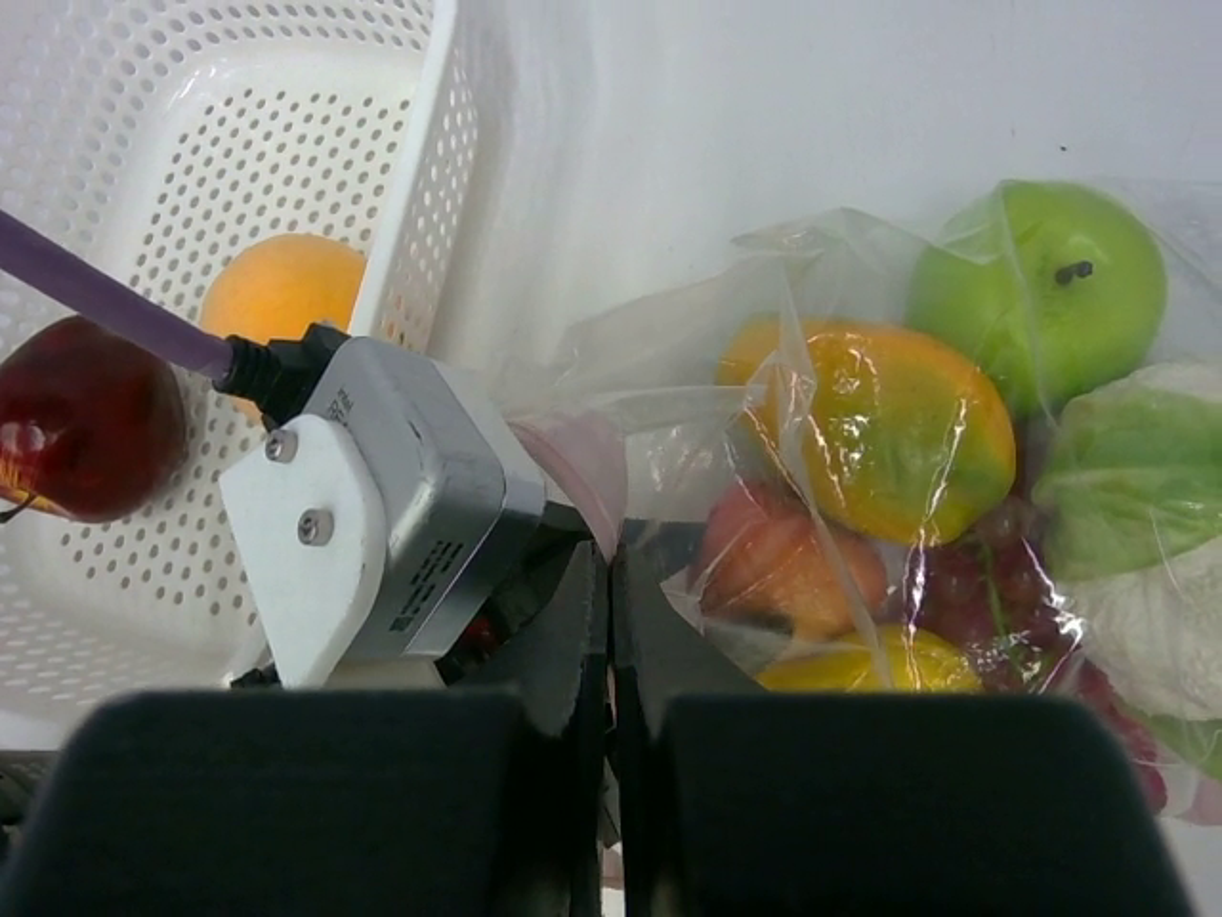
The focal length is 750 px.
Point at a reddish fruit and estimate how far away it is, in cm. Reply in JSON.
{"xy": [766, 562], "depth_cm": 24.7}
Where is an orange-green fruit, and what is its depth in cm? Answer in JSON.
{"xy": [902, 428], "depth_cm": 22.7}
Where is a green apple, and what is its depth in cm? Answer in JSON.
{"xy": [1041, 285], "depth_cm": 23.2}
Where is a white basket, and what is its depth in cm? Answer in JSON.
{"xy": [176, 132], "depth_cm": 39.9}
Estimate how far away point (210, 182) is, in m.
0.389
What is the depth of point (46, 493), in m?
0.298
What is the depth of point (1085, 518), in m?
0.218
